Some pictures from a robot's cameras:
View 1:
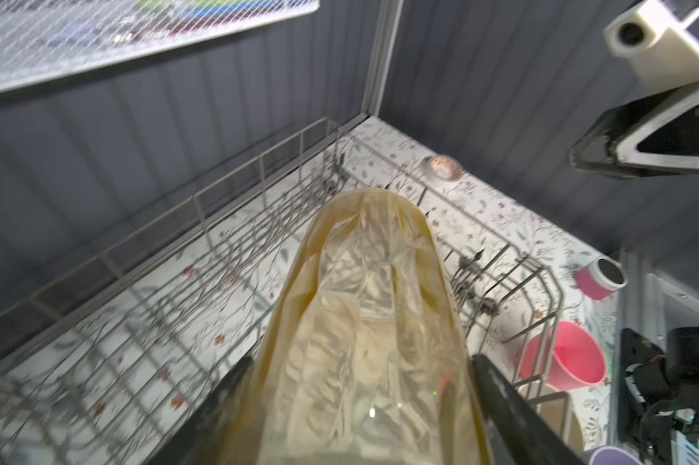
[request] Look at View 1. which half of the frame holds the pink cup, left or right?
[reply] Right.
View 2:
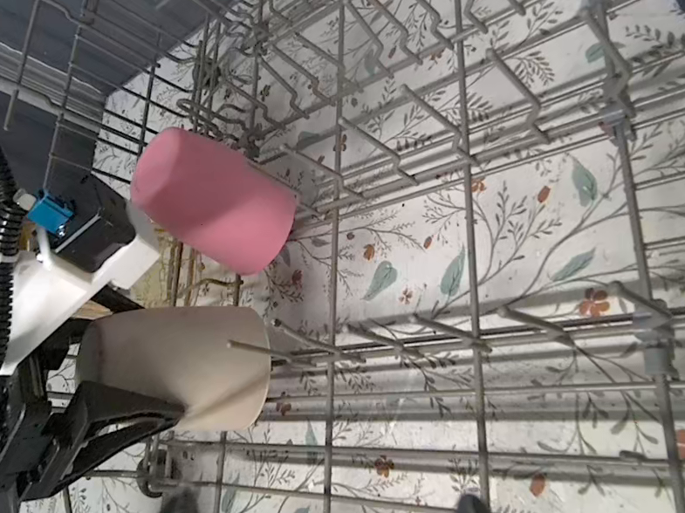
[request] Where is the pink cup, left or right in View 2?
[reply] Left.
